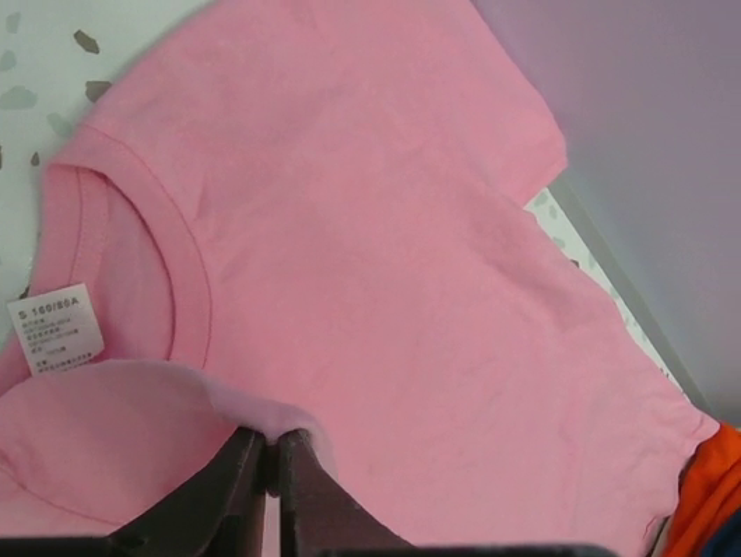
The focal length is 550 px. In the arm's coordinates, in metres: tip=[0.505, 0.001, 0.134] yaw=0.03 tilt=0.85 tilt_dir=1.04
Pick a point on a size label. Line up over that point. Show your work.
Size label: pixel (56, 322)
Spot straight below the gripper: (144, 359)
Offset right in the picture ≈ -0.036 m
Offset up in the picture ≈ 0.019 m
Picture right, in the arm's axes = (cos(yaw), sin(yaw)) = (cos(0.03), sin(0.03)) = (1.000, 0.030)
Picture up, in the arm's axes = (-sin(yaw), cos(yaw)) = (-0.030, 1.000)
Move = offset right · picture right + offset up · picture up = -0.036 · (1.000, 0.030) + 0.019 · (-0.030, 1.000) = (-0.037, 0.018) m
Goal = tip + move = (0.505, 0.001) + (-0.037, 0.018) = (0.468, 0.019) m
Distance to move = √((-0.037)² + 0.018²) = 0.041 m
Lined up to begin with (within 0.02 m)? 0.041 ≥ 0.02, so no
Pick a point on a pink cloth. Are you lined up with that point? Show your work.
Pink cloth: pixel (285, 216)
Spot straight below the gripper: (144, 359)
Offset right in the picture ≈ 0.073 m
Offset up in the picture ≈ 0.067 m
Picture right, in the arm's axes = (cos(yaw), sin(yaw)) = (cos(0.03), sin(0.03)) = (1.000, 0.030)
Picture up, in the arm's axes = (-sin(yaw), cos(yaw)) = (-0.030, 1.000)
Move = offset right · picture right + offset up · picture up = 0.073 · (1.000, 0.030) + 0.067 · (-0.030, 1.000) = (0.071, 0.069) m
Goal = tip + move = (0.505, 0.001) + (0.071, 0.069) = (0.576, 0.070) m
Distance to move = √(0.071² + 0.069²) = 0.099 m
Lined up (within 0.02 m)? 0.099 ≥ 0.02, so no
